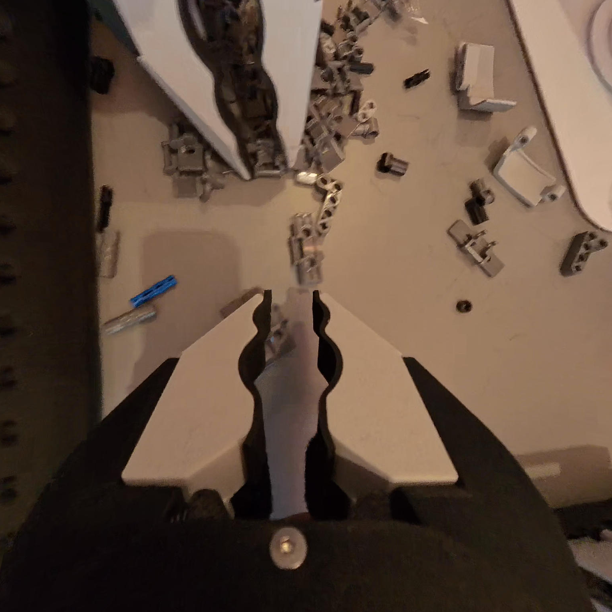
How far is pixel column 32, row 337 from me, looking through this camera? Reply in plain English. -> I'd estimate 12.9 cm.
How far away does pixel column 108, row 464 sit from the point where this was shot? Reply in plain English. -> That's 6.1 cm.
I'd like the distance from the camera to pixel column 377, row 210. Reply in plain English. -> I'd say 19.1 cm.
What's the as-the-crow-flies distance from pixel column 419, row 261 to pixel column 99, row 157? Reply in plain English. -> My estimate is 18.0 cm.
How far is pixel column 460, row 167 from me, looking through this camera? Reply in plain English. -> Its depth is about 20.5 cm.
